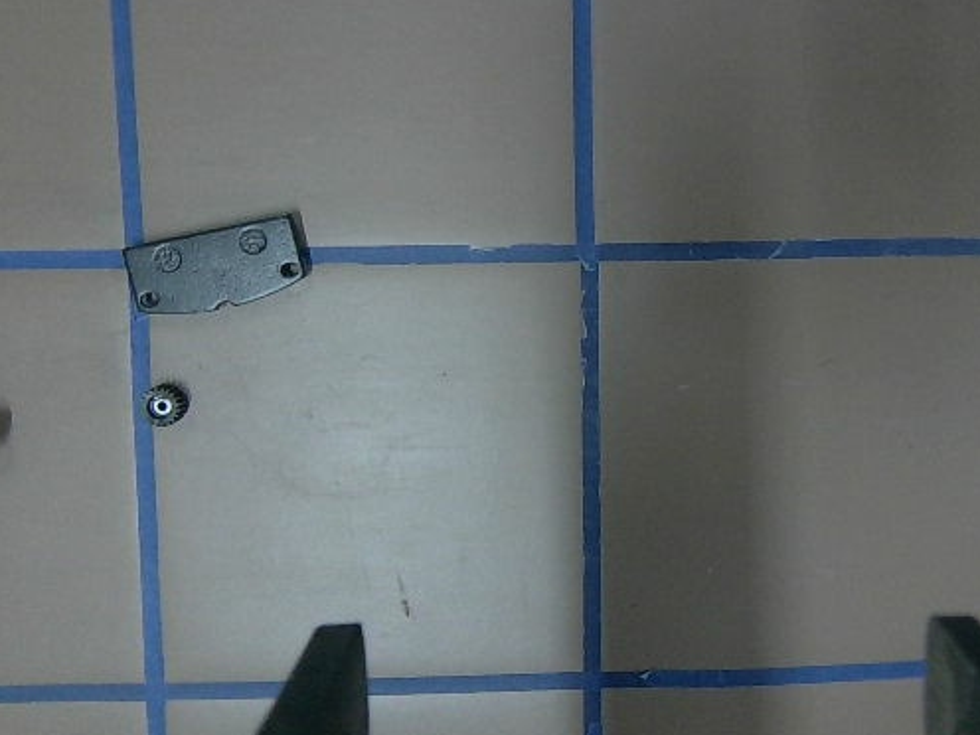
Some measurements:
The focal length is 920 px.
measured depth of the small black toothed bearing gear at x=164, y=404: 49 cm
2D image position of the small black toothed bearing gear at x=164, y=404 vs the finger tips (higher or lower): higher
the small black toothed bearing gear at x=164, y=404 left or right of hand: left
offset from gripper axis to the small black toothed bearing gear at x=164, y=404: 23 cm left / 3 cm down
